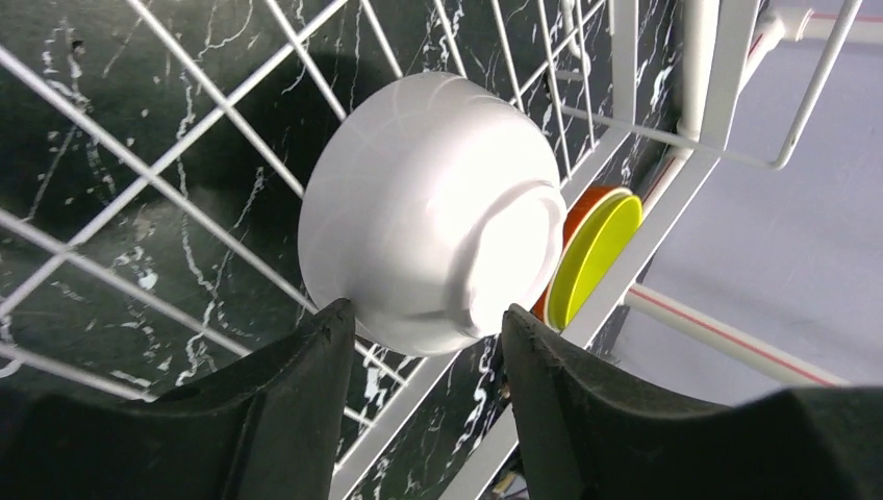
Question: Estimate the straight-line distance from the gripper tips to the orange bowl seen at <596, 197>. I need it in inches.
Answer: Around 7.7 inches

Question: how far is the hand from the white bowl seen at <433, 213> at the finger tips
I need it in inches.
Answer: Around 1.4 inches

